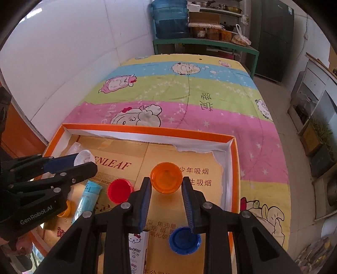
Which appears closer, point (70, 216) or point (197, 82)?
point (70, 216)

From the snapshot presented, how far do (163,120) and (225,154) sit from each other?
111mm

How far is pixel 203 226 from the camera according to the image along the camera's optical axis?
0.212ft

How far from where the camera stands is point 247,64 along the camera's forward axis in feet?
4.83

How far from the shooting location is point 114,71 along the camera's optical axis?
0.41 metres

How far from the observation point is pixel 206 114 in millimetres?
215

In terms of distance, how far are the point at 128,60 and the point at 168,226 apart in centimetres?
69.3

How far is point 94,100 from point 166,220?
327 millimetres

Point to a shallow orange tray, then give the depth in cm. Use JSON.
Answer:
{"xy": [147, 131], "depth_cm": 16.7}

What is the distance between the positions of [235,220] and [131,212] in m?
0.07

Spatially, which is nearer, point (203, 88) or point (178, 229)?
point (178, 229)

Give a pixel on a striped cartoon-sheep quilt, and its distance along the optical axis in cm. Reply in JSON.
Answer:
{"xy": [189, 93], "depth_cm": 25.6}

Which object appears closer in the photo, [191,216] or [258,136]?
[191,216]

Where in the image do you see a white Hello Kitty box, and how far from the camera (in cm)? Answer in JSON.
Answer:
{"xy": [138, 249], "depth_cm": 9.8}

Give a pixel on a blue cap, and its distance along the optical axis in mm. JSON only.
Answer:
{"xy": [185, 239], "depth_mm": 103}

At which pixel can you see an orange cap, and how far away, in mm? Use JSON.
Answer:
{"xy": [166, 177], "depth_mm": 122}

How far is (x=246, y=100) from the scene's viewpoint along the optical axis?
0.774 feet

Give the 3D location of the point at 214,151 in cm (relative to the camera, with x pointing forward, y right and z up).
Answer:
(16.4, 6.3, -0.5)

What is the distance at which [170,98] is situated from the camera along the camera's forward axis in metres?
0.25

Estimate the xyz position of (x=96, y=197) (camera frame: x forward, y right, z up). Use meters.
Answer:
(0.134, -0.087, -0.062)

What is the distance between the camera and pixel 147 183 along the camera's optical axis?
0.11 m

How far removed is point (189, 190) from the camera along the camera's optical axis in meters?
0.10
